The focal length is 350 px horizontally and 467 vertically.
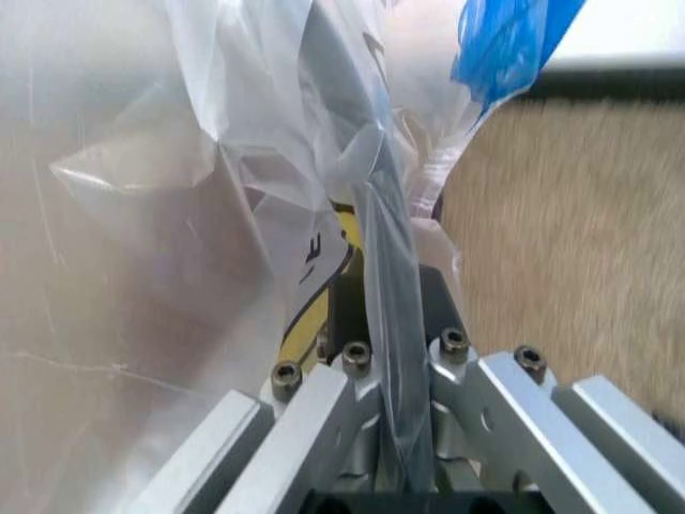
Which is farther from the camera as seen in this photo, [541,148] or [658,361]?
[541,148]

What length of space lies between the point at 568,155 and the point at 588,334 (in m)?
0.153

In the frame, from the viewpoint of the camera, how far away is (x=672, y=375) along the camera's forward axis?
33.2 centimetres

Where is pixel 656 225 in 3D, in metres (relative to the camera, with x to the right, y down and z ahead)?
(0.338, -0.027, 0.362)

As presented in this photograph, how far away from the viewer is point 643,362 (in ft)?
1.111

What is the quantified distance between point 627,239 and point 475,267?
15.8 cm

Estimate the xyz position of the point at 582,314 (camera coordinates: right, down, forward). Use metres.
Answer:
(0.255, 0.043, 0.357)

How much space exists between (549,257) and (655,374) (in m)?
0.124

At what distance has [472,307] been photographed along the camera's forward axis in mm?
377

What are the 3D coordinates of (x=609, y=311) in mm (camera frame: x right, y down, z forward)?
(280, 40, 353)

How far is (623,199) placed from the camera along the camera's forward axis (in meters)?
0.373

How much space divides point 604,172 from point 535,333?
0.160 metres

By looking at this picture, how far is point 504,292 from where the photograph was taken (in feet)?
1.230

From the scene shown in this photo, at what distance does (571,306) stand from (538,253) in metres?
0.052

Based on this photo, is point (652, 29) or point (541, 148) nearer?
point (652, 29)

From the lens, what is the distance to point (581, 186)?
1.259 feet

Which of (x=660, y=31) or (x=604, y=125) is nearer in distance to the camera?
(x=660, y=31)

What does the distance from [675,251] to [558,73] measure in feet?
0.603

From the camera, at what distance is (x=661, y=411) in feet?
1.075

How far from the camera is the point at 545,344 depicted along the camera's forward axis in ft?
1.170

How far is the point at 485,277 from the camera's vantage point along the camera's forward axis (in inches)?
15.04
